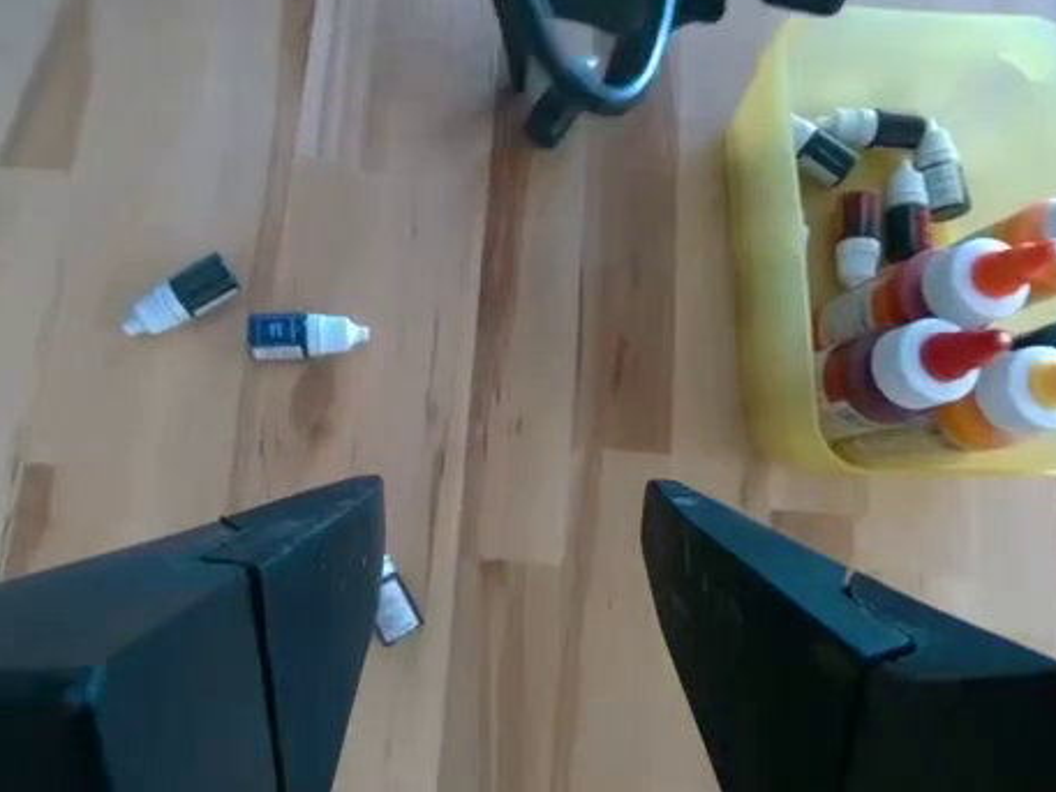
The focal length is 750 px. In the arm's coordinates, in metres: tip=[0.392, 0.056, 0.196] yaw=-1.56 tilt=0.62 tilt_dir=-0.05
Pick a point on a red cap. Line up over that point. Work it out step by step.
Red cap: at (955, 352)
Spot straight below the gripper: (460, 552)
Gap right in the picture ≈ 0.145 m
Gap up in the picture ≈ 0.055 m
Picture right, in the arm's axes = (cos(yaw), sin(yaw)) = (cos(-1.56), sin(-1.56)) = (0.011, -1.000)
Picture up, in the arm's axes = (-sin(yaw), cos(yaw)) = (1.000, 0.011)
Move = gap right × picture right + gap up × picture up = 0.145 × (0.011, -1.000) + 0.055 × (1.000, 0.011) = (0.057, -0.144) m
Target = tip + move = (0.392, 0.056) + (0.057, -0.144) = (0.449, -0.088) m
Length of the move = √(0.057² + (-0.144)²) = 0.155 m
Lined up to begin with (within 0.02 m)? 0.155 ≥ 0.02, so no
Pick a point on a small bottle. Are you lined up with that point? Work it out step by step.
Small bottle: at (292, 335)
Spot straight below the gripper: (460, 552)
Gap right in the picture ≈ -0.069 m
Gap up in the picture ≈ 0.084 m
Picture right, in the arm's axes = (cos(yaw), sin(yaw)) = (cos(-1.56), sin(-1.56)) = (0.011, -1.000)
Picture up, in the arm's axes = (-sin(yaw), cos(yaw)) = (1.000, 0.011)
Move = gap right × picture right + gap up × picture up = -0.069 × (0.011, -1.000) + 0.084 × (1.000, 0.011) = (0.083, 0.070) m
Target = tip + move = (0.392, 0.056) + (0.083, 0.070) = (0.475, 0.126) m
Length of the move = √(0.083² + 0.070²) = 0.109 m
Lined up (within 0.02 m)? 0.109 ≥ 0.02, so no
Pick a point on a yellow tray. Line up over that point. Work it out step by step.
Yellow tray: at (985, 70)
Spot straight below the gripper: (460, 552)
Gap right in the picture ≈ 0.230 m
Gap up in the picture ≈ 0.207 m
Picture right, in the arm's axes = (cos(yaw), sin(yaw)) = (cos(-1.56), sin(-1.56)) = (0.011, -1.000)
Picture up, in the arm's axes = (-sin(yaw), cos(yaw)) = (1.000, 0.011)
Move = gap right × picture right + gap up × picture up = 0.230 × (0.011, -1.000) + 0.207 × (1.000, 0.011) = (0.210, -0.228) m
Target = tip + move = (0.392, 0.056) + (0.210, -0.228) = (0.602, -0.172) m
Length of the move = √(0.210² + (-0.228)²) = 0.310 m
Lined up to begin with (within 0.02 m)? 0.310 ≥ 0.02, so no
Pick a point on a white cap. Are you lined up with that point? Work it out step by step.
White cap: at (858, 250)
Spot straight below the gripper: (460, 552)
Gap right in the picture ≈ 0.175 m
Gap up in the picture ≈ 0.130 m
Picture right, in the arm's axes = (cos(yaw), sin(yaw)) = (cos(-1.56), sin(-1.56)) = (0.011, -1.000)
Picture up, in the arm's axes = (-sin(yaw), cos(yaw)) = (1.000, 0.011)
Move = gap right × picture right + gap up × picture up = 0.175 × (0.011, -1.000) + 0.130 × (1.000, 0.011) = (0.132, -0.174) m
Target = tip + move = (0.392, 0.056) + (0.132, -0.174) = (0.524, -0.118) m
Length of the move = √(0.132² + (-0.174)²) = 0.218 m
Lined up (within 0.02 m)? 0.218 ≥ 0.02, so no
